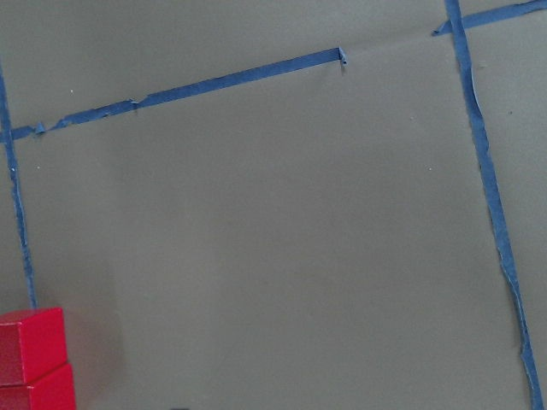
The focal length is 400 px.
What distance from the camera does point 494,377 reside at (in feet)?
0.977

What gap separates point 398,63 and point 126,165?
0.793 ft

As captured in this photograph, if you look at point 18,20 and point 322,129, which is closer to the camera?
point 322,129

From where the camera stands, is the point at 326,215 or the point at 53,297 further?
the point at 53,297

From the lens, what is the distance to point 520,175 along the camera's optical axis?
29.8 centimetres

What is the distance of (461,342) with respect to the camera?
0.302m

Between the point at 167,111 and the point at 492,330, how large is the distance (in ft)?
1.031

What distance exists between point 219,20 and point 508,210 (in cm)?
27.8

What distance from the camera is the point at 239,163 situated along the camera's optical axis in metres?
0.330

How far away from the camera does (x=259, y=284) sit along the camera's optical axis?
1.067 feet

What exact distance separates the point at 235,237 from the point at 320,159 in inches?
3.73

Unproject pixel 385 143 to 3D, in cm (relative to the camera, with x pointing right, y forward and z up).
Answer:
(8.7, 31.3, 4.7)

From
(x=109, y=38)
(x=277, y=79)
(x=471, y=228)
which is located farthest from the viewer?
(x=109, y=38)

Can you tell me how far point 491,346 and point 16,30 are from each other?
1.602ft

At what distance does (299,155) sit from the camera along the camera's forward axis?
32.3cm

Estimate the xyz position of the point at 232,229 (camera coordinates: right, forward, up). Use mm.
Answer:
(-35, 329, -21)

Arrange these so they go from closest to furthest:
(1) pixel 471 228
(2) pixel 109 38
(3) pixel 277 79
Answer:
(1) pixel 471 228 → (3) pixel 277 79 → (2) pixel 109 38

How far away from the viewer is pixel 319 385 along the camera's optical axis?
317 millimetres

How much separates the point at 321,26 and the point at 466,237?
0.666 ft

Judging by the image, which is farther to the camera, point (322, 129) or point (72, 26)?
point (72, 26)

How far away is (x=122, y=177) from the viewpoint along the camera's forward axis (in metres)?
0.344

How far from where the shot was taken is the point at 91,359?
345 mm

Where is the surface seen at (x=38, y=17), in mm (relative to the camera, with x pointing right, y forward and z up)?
(-216, 360, 171)
